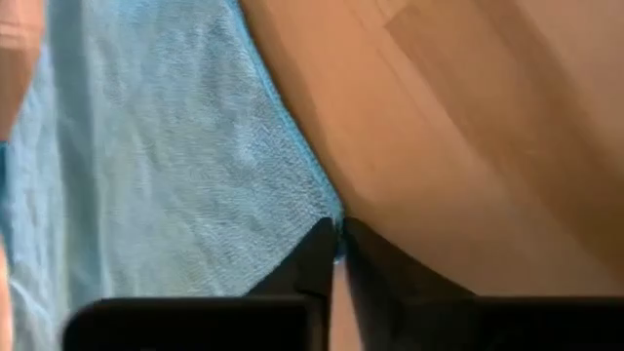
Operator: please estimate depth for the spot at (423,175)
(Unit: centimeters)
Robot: 8.3
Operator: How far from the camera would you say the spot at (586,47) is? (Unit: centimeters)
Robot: 6.4
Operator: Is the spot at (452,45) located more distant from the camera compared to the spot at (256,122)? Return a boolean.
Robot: False
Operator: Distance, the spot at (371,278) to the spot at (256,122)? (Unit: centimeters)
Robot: 7.2
